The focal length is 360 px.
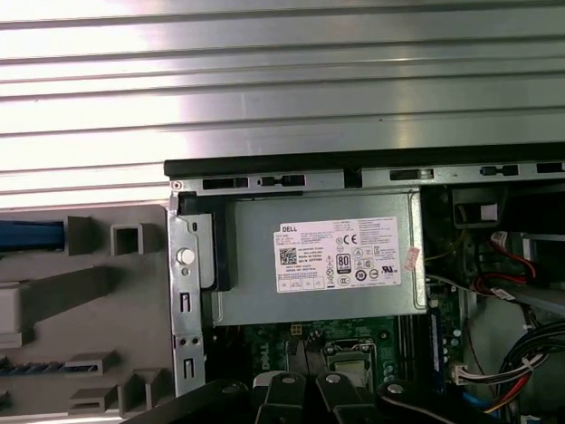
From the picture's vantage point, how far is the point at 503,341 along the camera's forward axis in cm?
37.0

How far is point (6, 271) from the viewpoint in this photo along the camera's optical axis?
14.32 inches

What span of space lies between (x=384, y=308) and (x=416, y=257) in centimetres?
3.7

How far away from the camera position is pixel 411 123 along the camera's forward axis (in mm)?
386

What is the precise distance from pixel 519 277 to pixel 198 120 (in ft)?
1.116

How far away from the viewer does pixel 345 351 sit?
0.354m

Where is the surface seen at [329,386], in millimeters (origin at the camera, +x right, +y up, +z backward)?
(14, -52, -105)

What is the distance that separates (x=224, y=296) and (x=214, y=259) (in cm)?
2.6

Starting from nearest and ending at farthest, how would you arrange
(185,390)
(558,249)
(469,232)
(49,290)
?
(185,390) < (49,290) < (558,249) < (469,232)

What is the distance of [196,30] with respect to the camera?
383 mm

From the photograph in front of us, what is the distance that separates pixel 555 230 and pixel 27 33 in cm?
52.7

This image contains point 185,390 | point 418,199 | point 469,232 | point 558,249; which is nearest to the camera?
point 185,390

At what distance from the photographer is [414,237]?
0.222 metres

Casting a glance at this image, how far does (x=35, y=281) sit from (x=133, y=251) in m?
0.102

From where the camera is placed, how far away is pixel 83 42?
0.381m

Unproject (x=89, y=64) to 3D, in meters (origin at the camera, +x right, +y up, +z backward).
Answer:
(-0.207, 0.157, -0.380)

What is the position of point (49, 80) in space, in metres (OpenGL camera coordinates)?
(-0.249, 0.141, -0.379)

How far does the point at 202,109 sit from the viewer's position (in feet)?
1.252

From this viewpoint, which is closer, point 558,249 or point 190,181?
point 190,181

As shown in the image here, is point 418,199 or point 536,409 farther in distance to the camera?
point 536,409

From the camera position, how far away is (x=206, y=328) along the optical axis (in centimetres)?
21.2

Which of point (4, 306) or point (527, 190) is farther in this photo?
point (527, 190)

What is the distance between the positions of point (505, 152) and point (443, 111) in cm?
19.1
